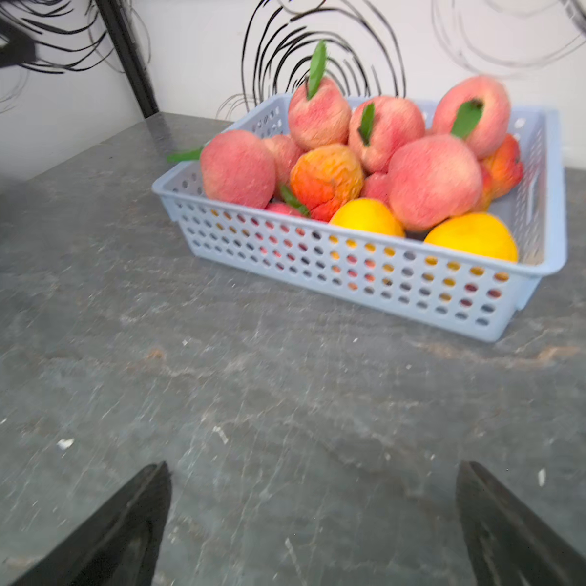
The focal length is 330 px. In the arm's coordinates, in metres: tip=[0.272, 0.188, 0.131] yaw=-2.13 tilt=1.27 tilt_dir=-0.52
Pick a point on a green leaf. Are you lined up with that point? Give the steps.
Green leaf: at (470, 111)
Going straight down, the gripper lands at: (344, 562)
Gap right in the image: about 0.134 m
Gap up in the image: about 0.272 m
Image right, in the arm's axes = (cos(yaw), sin(yaw)) = (cos(-2.13), sin(-2.13)) = (-0.531, -0.848)
Image up, in the arm's axes = (-sin(yaw), cos(yaw)) = (0.848, -0.531)
Move = gap right * image right + gap up * image up = 0.134 * (-0.531, -0.848) + 0.272 * (0.848, -0.531) = (0.160, -0.258) m
New position = tip + move = (0.272, 0.188) + (0.160, -0.258) = (0.432, -0.070) m
Distance to move = sqrt(0.160^2 + (-0.258)^2) = 0.304 m
Lined up (within 0.02 m)? 0.304 >= 0.02, so no
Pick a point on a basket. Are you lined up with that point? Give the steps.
Basket: at (451, 289)
Going straight down, the gripper lands at: (344, 562)
Gap right in the image: about 0.090 m
Gap up in the image: about 0.139 m
Image right, in the arm's axes = (cos(yaw), sin(yaw)) = (cos(-2.13), sin(-2.13)) = (-0.531, -0.848)
Image up, in the arm's axes = (-sin(yaw), cos(yaw)) = (0.848, -0.531)
Move = gap right * image right + gap up * image up = 0.090 * (-0.531, -0.848) + 0.139 * (0.848, -0.531) = (0.070, -0.150) m
New position = tip + move = (0.272, 0.188) + (0.070, -0.150) = (0.342, 0.038) m
Distance to move = sqrt(0.070^2 + (-0.150)^2) = 0.166 m
Lined up (within 0.02 m)? 0.166 >= 0.02, so no
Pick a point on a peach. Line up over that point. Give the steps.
Peach: at (435, 176)
Going straight down, the gripper lands at: (344, 562)
Gap right in the image: about 0.088 m
Gap up in the image: about 0.199 m
Image right, in the arm's axes = (cos(yaw), sin(yaw)) = (cos(-2.13), sin(-2.13)) = (-0.531, -0.848)
Image up, in the arm's axes = (-sin(yaw), cos(yaw)) = (0.848, -0.531)
Move = gap right * image right + gap up * image up = 0.088 * (-0.531, -0.848) + 0.199 * (0.848, -0.531) = (0.122, -0.180) m
New position = tip + move = (0.272, 0.188) + (0.122, -0.180) = (0.394, 0.008) m
Distance to move = sqrt(0.122^2 + (-0.180)^2) = 0.217 m
Already lined up (within 0.02 m)? 0.217 >= 0.02, so no
